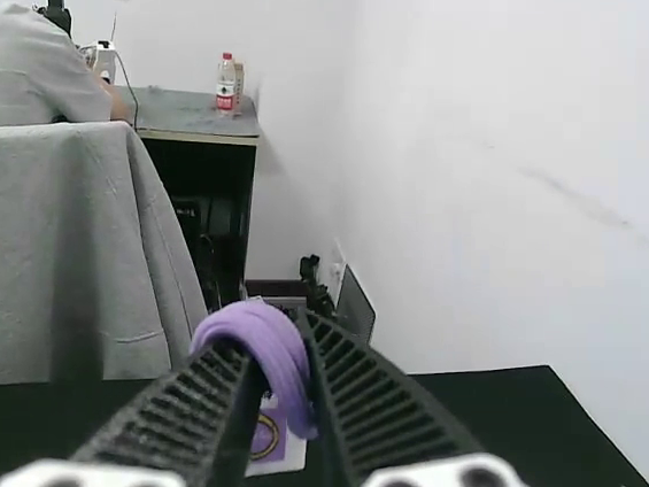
Prompt: What's the straight distance from pixel (167,164) over to pixel (15,400)? Answer in cm.
Response: Roughly 140.5 cm in a straight line.

Prompt: Going by depth from the camera, is pixel (647,242) the nearer one relative to pixel (185,121)?
Response: Yep

Prompt: Based on this photo, what's the distance between pixel (103,262) and pixel (535,21)? Answer in cm.
Response: It comes to 74.4 cm.

Prompt: Does pixel (103,262) fall at a range of less than 33 cm from the camera?
Response: Nope

